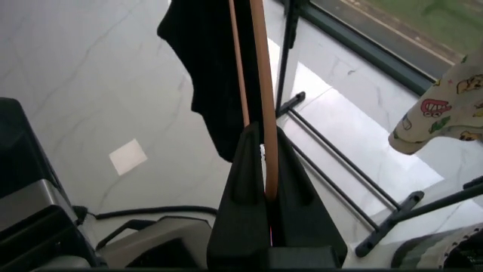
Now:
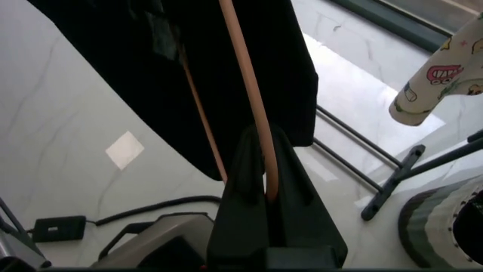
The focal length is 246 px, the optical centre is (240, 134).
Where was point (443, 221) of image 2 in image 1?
[434, 260]
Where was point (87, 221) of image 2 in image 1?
[88, 213]
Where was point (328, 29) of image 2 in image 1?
[343, 72]
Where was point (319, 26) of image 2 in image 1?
[335, 68]
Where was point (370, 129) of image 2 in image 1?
[373, 169]
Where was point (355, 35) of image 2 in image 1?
[367, 81]
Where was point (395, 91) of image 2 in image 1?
hidden
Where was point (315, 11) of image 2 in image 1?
[332, 55]
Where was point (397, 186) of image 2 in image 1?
[393, 227]
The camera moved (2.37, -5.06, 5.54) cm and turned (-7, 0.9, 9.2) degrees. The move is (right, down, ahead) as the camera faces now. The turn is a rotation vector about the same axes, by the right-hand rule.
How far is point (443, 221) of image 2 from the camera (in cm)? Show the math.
In image 1: (434, 260)
Lens distortion: small
With the camera's turn undone = (434, 260) rotated by (7, -0.9, -9.2) degrees = (434, 193)
Shift in y = 193 - 221 = -28 px
Pixels from centre = 193 - 134 = 59 px
Depth = (focal length * move down - pixels from centre * move ahead) / shift = (246 * (-5.06) - 59 * 5.54) / (-28) = (-1244.76 - 326.86) / (-28) = -1571.62 / (-28) = 56.1 cm
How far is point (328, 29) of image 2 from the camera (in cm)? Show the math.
In image 1: (343, 72)
Lens distortion: small
With the camera's turn undone = (343, 72) rotated by (7, -0.9, -9.2) degrees = (329, 23)
Shift in y = 23 - 29 = -6 px, too small to triangulate
Depth: about 123.1 cm
